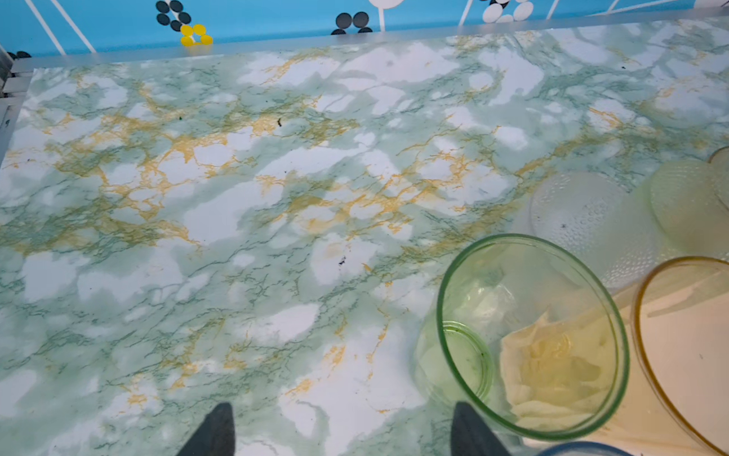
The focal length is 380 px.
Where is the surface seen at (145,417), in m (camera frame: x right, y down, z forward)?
(-0.160, 0.128, 0.269)

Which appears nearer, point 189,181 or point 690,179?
point 690,179

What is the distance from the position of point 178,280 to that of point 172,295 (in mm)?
12

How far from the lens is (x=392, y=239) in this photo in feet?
1.130

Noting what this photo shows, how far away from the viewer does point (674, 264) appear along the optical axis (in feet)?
0.631

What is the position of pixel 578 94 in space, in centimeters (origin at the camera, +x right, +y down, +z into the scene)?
(23.7, -14.1, 43.8)

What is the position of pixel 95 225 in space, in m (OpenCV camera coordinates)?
(-0.242, -0.003, 0.320)

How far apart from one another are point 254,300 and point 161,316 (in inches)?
2.95

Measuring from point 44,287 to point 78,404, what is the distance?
0.097 meters

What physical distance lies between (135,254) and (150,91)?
0.585ft

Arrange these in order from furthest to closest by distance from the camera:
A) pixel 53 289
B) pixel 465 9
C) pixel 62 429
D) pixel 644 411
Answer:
pixel 465 9 > pixel 53 289 > pixel 62 429 > pixel 644 411

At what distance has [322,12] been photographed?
0.446 metres

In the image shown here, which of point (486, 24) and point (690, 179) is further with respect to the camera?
point (486, 24)

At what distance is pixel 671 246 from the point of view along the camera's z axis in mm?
255

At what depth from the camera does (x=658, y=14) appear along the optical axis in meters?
0.508

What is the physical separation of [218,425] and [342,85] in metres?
0.379

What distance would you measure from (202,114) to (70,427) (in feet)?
0.906

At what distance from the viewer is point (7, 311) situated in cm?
28.5

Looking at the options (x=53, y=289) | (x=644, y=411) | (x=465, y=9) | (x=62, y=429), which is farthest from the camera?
(x=465, y=9)

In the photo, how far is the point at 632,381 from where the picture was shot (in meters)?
0.183

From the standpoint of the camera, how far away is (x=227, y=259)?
0.321m

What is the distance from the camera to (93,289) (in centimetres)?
29.9

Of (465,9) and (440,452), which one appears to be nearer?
(440,452)
